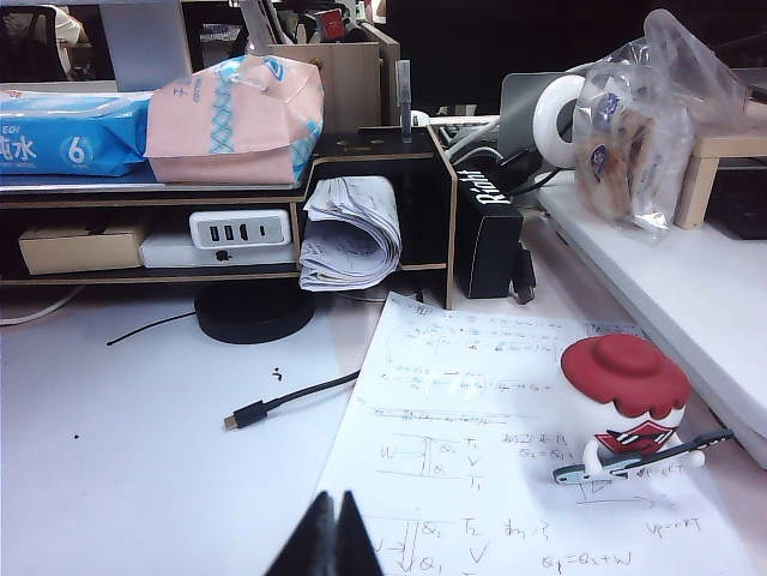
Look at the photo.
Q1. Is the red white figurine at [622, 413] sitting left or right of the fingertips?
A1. Easy: right.

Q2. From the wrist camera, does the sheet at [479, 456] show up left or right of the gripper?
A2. I'm going with right.

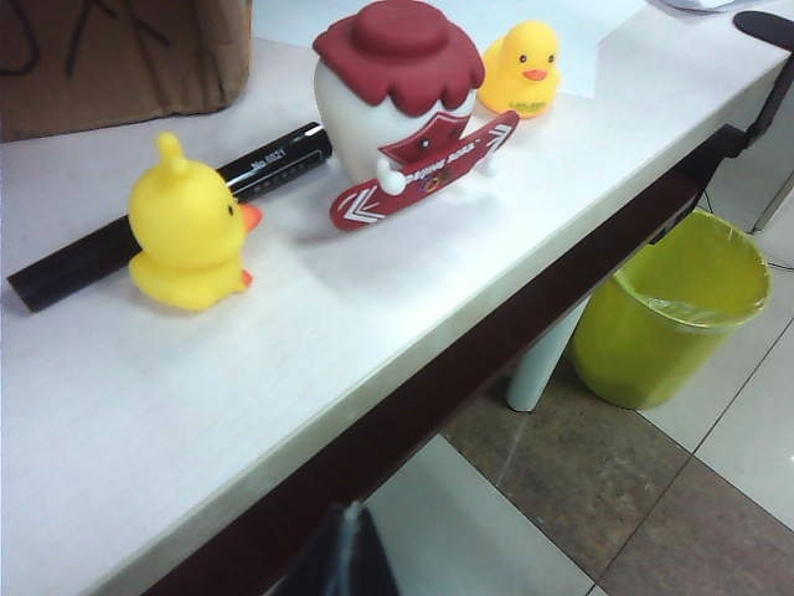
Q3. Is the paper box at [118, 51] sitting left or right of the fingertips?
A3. Easy: left.

